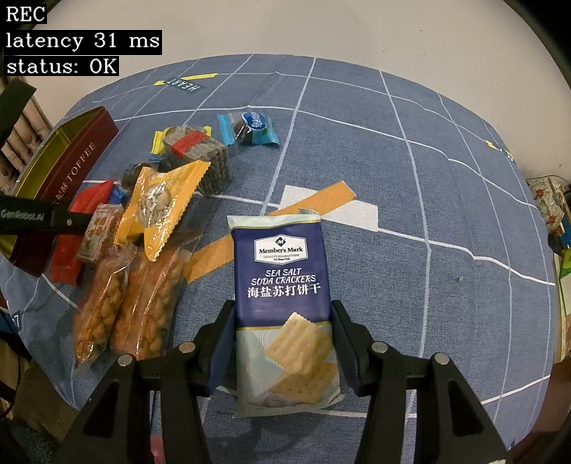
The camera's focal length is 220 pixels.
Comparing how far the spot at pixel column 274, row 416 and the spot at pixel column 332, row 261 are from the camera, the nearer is the spot at pixel column 274, row 416.
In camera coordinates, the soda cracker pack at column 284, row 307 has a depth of four inches.
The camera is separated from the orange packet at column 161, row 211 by four inches.
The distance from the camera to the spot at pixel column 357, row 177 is seven inches.
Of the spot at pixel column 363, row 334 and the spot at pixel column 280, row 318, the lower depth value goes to the spot at pixel column 363, row 334.
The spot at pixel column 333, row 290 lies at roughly five inches from the camera.
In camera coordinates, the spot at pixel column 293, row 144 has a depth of seven inches.
